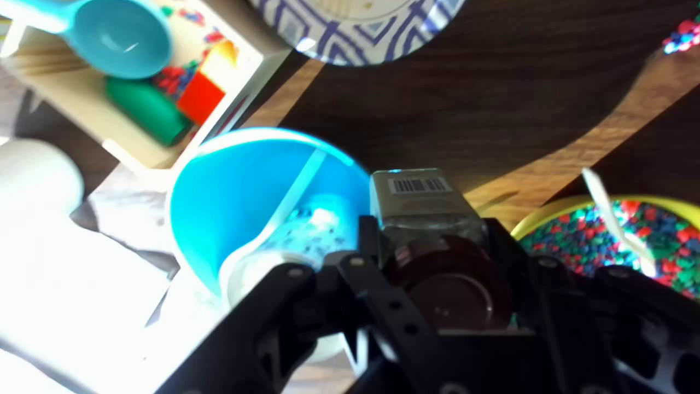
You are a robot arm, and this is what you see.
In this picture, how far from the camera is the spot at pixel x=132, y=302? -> 44.2 centimetres
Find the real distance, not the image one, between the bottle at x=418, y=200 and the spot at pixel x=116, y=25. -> 25.5 centimetres
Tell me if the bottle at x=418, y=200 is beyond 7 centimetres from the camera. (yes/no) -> yes
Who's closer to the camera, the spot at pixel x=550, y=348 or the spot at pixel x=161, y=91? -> the spot at pixel x=550, y=348
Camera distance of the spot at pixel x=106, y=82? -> 32.0 centimetres
